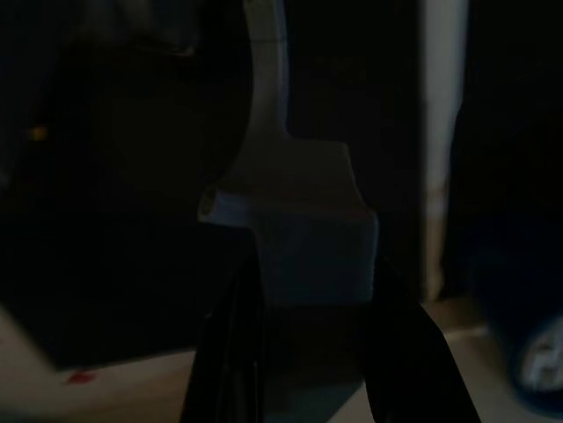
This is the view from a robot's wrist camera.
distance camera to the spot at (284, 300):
7.5 centimetres
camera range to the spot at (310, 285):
7.4 centimetres
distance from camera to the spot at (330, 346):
8.0 centimetres
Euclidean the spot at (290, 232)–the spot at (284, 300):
1.5 centimetres
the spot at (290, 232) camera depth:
7.1 centimetres
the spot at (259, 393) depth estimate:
6.7 centimetres
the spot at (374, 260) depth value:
7.4 centimetres
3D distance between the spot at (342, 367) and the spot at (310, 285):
2.3 centimetres
